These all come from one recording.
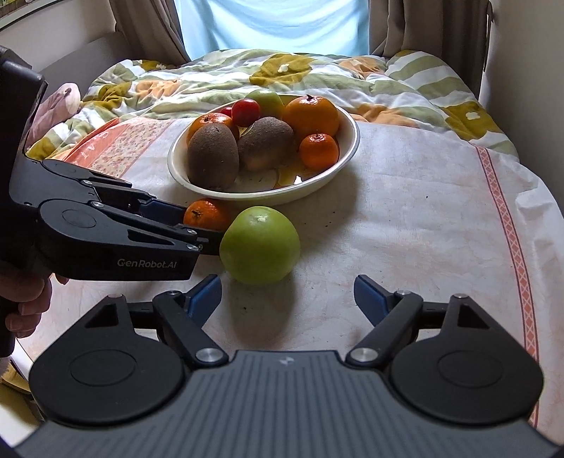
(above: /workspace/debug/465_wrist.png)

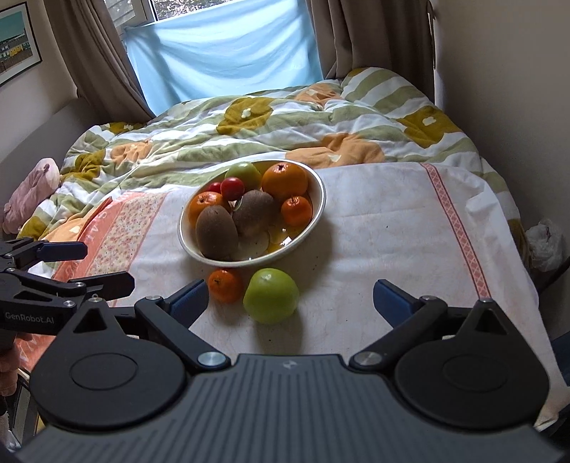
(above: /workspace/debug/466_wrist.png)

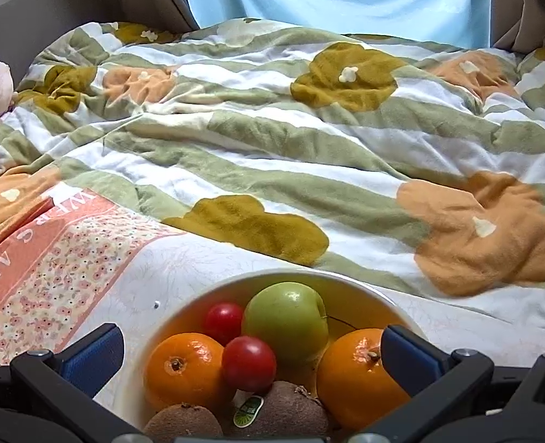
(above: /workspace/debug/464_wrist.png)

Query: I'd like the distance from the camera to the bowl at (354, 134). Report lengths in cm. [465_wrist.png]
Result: 24.5
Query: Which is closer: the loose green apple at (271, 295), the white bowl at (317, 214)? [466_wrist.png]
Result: loose green apple
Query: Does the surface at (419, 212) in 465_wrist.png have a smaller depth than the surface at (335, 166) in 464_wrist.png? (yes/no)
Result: Yes
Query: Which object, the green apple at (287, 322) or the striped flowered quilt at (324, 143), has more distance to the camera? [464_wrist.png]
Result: striped flowered quilt
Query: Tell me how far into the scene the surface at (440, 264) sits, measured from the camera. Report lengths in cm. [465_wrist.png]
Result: 18.1
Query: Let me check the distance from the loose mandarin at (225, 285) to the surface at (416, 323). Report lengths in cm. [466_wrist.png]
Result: 22.4
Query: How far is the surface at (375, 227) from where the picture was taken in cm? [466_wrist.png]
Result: 32.0
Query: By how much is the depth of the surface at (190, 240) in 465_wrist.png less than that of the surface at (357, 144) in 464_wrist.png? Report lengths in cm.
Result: 58.2
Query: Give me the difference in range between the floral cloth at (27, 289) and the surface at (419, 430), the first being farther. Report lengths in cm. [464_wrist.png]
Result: 29.3
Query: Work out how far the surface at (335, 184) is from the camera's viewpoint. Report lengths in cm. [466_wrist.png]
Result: 39.3
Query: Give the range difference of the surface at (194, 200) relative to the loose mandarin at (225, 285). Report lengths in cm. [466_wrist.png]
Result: 8.2
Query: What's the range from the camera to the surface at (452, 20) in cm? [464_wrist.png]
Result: 114.1
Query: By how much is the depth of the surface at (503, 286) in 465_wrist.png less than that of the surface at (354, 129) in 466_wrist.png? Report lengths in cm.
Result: 65.8
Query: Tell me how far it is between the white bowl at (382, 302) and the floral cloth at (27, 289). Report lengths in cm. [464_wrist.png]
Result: 33.8
